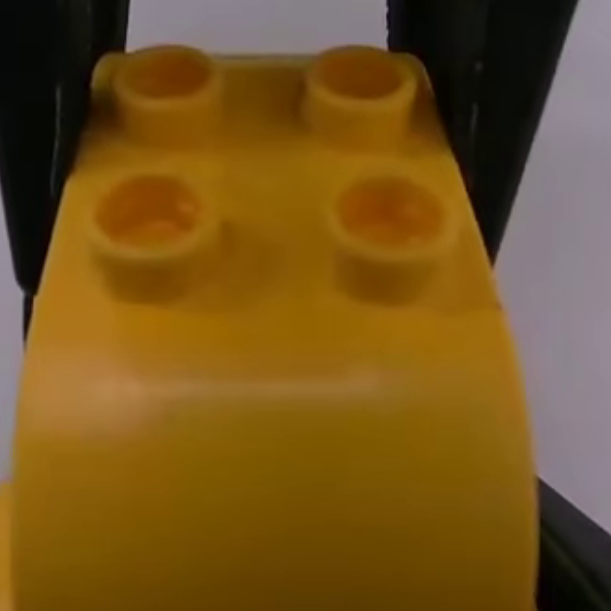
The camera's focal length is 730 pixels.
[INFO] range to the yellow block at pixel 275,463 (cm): 4.5
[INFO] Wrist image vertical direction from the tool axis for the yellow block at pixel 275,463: up
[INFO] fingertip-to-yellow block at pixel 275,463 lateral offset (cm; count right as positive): 0.2
